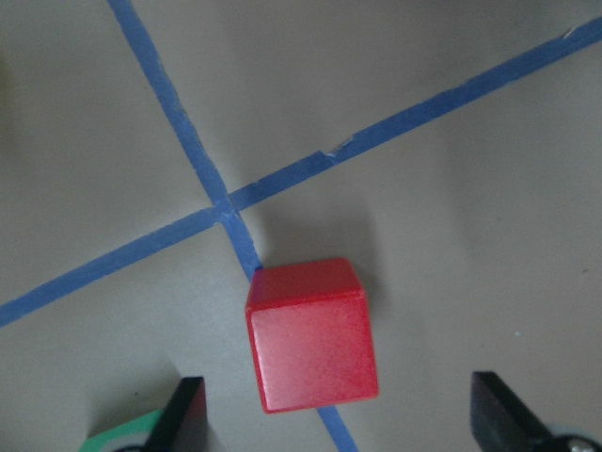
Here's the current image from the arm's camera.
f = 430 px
depth to the point at x=401, y=128 (cm): 20.6
the point at x=560, y=341 distance from lens (cm): 23.0
depth to the point at x=471, y=112 (cm): 20.5
dist the point at x=471, y=112 to the point at x=261, y=98 (cm): 9.9
the point at x=461, y=232 camera distance (cm): 21.7
range to the point at x=502, y=398 (cm): 12.4
